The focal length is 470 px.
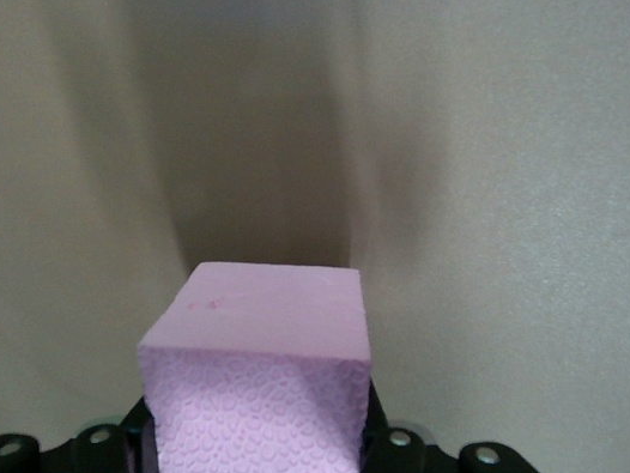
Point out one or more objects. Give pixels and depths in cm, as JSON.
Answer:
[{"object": "brown table", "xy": [531, 181], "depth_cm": 16.0}, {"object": "pink cube", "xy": [259, 386], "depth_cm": 12.0}]

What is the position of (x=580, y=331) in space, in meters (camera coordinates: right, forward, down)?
(0.098, 0.176, 0.035)

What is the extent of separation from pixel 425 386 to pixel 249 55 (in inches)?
5.96

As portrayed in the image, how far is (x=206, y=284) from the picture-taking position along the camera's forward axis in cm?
15.2

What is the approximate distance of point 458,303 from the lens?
0.600ft

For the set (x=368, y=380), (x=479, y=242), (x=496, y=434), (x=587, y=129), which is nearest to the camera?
(x=368, y=380)

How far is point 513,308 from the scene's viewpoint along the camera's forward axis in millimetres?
178

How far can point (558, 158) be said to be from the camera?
15.6 centimetres

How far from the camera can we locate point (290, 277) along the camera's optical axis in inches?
6.36

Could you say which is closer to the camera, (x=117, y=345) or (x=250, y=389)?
(x=250, y=389)

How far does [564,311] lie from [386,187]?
0.263 ft

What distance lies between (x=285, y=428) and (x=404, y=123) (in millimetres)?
106

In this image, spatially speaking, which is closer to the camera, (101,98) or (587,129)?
(587,129)

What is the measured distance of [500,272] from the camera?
0.174 meters

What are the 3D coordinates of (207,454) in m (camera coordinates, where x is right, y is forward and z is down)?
(-0.029, 0.125, 0.059)

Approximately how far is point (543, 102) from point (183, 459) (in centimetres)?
15.3

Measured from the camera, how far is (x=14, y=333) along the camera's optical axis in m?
0.250

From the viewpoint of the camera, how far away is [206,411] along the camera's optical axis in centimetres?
12.2
